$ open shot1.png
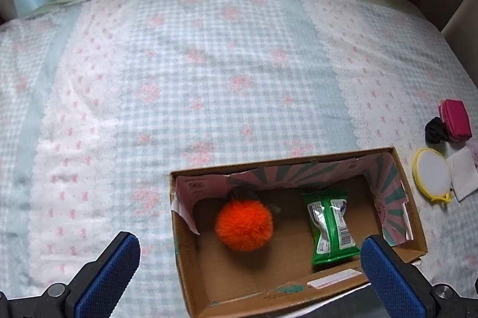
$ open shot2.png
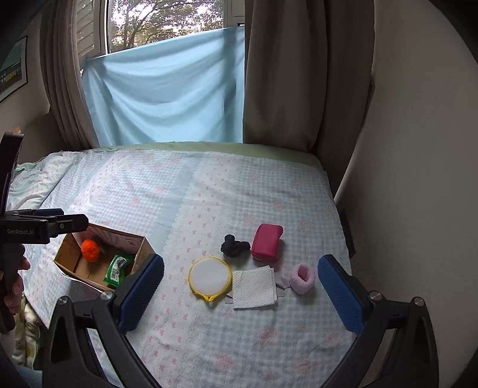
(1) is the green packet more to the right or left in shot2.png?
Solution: left
